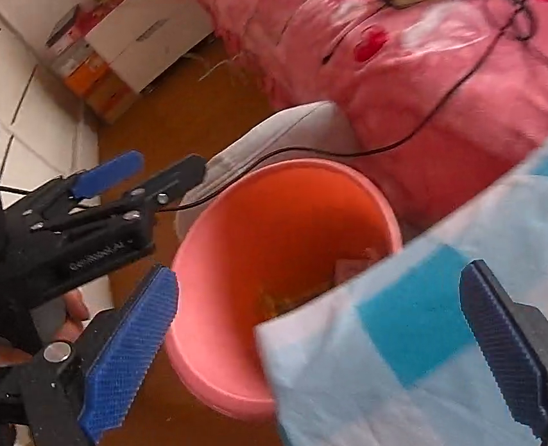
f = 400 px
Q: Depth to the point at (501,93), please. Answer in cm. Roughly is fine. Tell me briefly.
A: It's about 29 cm away.
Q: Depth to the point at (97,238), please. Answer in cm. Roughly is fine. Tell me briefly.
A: It's about 17 cm away.
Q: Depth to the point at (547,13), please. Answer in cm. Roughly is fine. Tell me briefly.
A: It's about 30 cm away.
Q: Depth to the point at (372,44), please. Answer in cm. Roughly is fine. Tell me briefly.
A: It's about 42 cm away.
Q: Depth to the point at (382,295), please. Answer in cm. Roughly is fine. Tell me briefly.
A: It's about 18 cm away.
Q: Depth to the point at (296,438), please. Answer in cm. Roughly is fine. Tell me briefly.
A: It's about 16 cm away.
